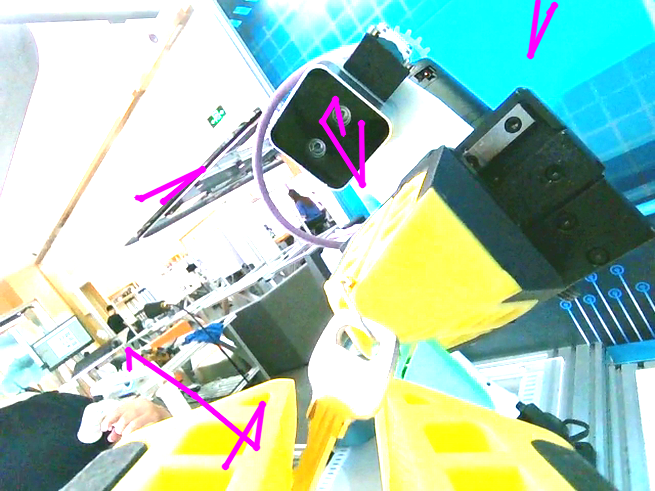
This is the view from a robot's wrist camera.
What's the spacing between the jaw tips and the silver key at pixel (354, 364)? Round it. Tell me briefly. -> It measures 1 centimetre.
